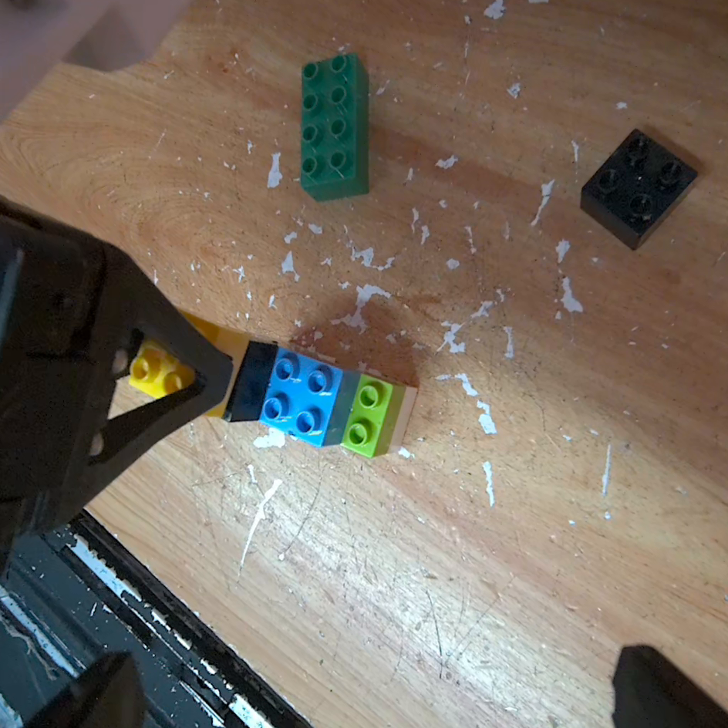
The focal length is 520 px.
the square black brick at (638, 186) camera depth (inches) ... 8.5
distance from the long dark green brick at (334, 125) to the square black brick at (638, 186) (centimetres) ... 14.8
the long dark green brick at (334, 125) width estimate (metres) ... 0.035
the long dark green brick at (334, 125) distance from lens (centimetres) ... 26.6
